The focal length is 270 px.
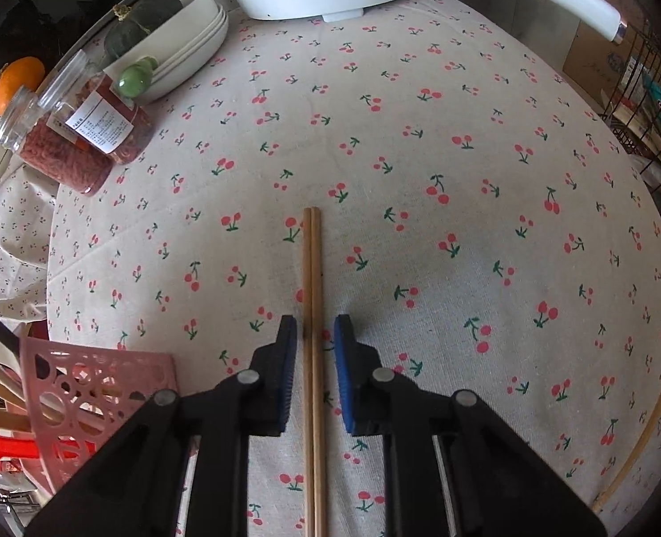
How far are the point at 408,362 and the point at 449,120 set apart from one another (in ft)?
0.476

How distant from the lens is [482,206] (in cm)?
12.8

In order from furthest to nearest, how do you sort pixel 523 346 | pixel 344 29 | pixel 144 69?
pixel 344 29 > pixel 144 69 > pixel 523 346

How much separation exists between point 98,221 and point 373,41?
300 millimetres

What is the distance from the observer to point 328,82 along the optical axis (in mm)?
168

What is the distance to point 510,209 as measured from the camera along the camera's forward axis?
0.124m

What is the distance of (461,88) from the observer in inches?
5.80

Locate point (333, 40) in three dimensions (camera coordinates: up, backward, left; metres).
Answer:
(0.203, -0.182, -0.006)

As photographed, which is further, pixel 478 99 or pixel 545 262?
pixel 478 99

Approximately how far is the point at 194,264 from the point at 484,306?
164mm

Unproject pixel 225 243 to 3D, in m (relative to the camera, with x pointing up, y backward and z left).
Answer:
(0.014, -0.152, 0.062)

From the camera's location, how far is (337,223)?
0.465 ft

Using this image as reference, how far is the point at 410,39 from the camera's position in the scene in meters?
0.167

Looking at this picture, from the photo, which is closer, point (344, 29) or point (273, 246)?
point (273, 246)

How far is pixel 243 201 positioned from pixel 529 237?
6.58 inches

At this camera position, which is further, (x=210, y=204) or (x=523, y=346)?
(x=210, y=204)

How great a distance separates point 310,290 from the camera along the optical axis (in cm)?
13.3

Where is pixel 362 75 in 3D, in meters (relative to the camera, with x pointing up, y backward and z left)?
(0.142, -0.165, -0.025)

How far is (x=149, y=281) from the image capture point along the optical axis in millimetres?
158

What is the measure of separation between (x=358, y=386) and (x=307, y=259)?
0.245ft

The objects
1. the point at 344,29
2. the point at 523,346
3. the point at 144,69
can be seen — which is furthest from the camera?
the point at 344,29

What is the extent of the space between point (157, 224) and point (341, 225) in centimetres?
13.4

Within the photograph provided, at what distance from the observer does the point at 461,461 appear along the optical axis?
50 millimetres
